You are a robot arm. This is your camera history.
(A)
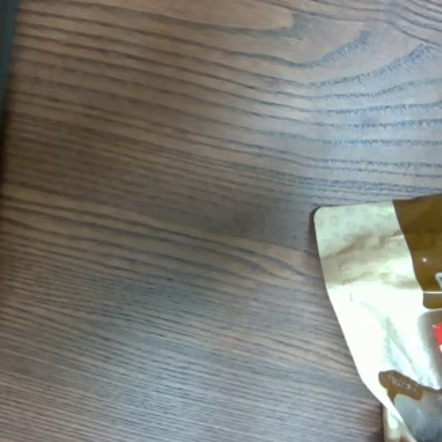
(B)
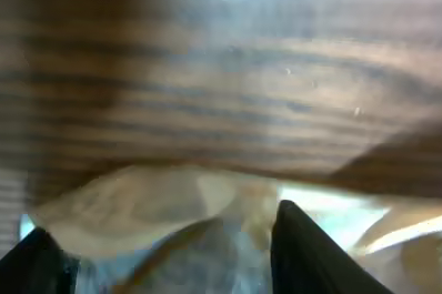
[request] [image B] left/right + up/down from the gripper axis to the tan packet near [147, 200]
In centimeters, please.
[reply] Left by 0.6 cm, then up by 0.1 cm
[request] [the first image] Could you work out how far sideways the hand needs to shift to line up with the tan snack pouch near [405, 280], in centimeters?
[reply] Right by 9.1 cm
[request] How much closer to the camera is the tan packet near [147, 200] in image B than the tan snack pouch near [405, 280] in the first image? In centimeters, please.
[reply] 12.3 cm
